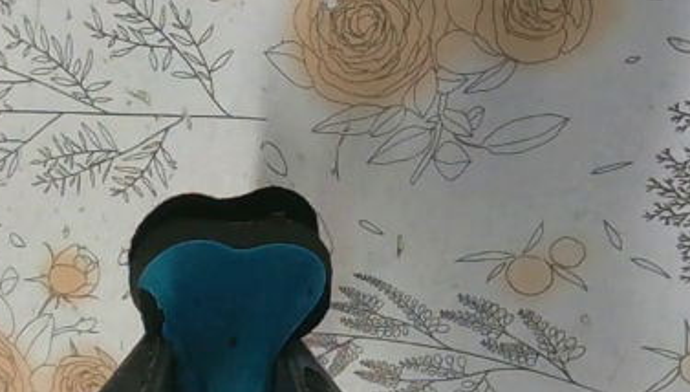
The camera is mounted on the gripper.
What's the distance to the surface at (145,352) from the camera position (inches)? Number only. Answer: 4.9
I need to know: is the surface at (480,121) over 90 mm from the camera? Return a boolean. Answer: True
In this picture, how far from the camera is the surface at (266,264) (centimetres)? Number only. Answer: 12.9
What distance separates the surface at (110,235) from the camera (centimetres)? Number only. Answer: 23.6
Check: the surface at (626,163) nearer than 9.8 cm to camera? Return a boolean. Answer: False
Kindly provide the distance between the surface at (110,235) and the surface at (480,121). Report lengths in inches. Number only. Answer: 4.4
